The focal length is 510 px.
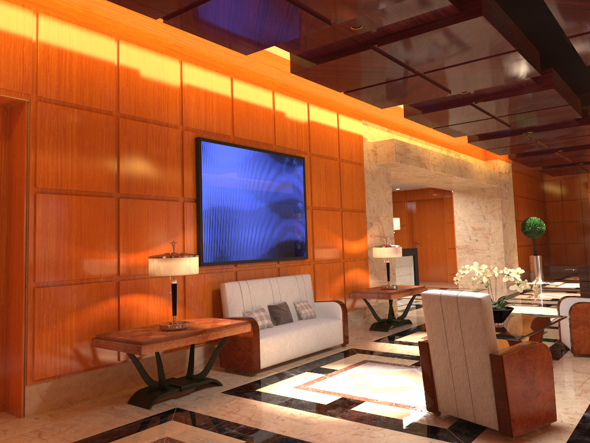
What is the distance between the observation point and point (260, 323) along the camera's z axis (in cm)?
569

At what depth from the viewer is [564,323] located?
5.95m

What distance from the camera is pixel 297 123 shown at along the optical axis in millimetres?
7349

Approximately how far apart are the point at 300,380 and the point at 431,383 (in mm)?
1583

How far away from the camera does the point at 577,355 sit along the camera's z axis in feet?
18.5

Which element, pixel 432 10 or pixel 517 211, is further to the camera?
pixel 517 211

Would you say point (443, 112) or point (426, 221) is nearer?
point (443, 112)

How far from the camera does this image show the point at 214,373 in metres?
5.44

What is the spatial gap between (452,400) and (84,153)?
12.3 feet

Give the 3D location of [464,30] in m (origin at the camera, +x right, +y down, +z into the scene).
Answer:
(1.58, -1.60, 4.78)

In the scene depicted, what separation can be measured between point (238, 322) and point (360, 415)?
60.2 inches

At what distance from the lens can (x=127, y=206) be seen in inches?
198

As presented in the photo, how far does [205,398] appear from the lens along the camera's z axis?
14.9 feet

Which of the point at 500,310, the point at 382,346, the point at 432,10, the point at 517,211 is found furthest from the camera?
the point at 517,211

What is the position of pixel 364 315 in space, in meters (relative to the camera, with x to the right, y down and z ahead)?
(1.15, 1.90, 8.49)

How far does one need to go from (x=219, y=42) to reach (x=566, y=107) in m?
5.60

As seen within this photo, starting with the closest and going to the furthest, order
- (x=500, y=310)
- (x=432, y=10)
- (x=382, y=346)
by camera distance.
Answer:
(x=432, y=10) < (x=500, y=310) < (x=382, y=346)

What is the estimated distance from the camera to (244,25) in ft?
14.9

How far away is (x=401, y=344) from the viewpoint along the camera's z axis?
6.68m

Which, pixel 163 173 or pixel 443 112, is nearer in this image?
pixel 163 173

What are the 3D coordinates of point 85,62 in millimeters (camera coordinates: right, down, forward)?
(-1969, -1300, 4799)

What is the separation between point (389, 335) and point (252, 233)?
2.59 meters

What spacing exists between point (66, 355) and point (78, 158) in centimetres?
174
